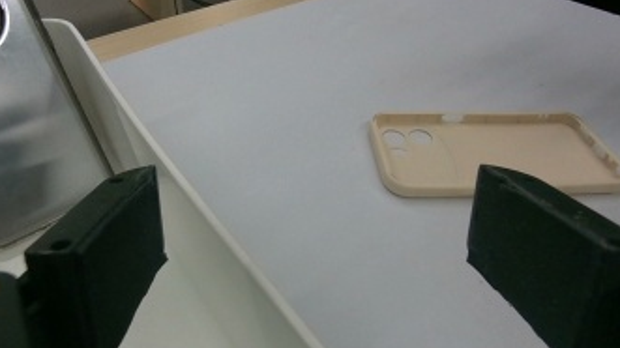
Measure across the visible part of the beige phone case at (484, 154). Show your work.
Real span ≈ 17.4 cm
Edge pixels: (375, 155), (611, 153)
Span in the image = √((611 - 375)² + (155 - 153)²) = 236 px
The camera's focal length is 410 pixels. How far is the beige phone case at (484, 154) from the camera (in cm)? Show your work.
Distance = focal length × real span / span in the image = 410 × 17.4 / 236 = 30.2 cm
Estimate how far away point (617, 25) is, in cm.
45.9
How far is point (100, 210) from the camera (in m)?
0.076
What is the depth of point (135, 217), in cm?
8.4
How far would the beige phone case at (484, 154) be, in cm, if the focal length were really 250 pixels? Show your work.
Distance = focal length × real span / span in the image = 250 × 17.4 / 236 = 18.4 cm
